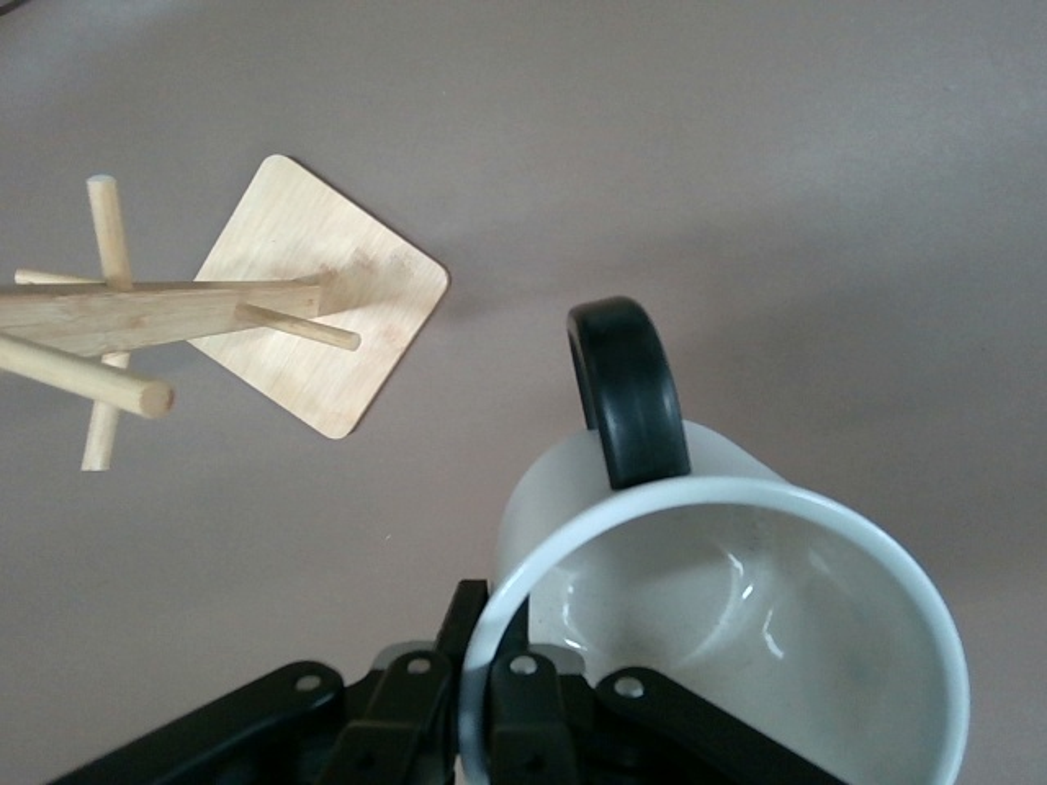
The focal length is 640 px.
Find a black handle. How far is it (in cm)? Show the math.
Position in the image: (629, 390)
Edge pixels: (606, 300), (649, 482)
Apparent size = √((649 − 606)² + (482 − 300)²) = 187 px
True size ≈ 3.6 cm
Depth = focal length × true size ÷ apparent size = 640 × 3.6 ÷ 187 = 12.3 cm
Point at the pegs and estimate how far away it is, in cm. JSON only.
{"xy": [303, 331], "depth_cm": 33.7}
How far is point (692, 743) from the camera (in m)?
0.10
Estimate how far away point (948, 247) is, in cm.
46.1
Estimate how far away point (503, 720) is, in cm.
10.0
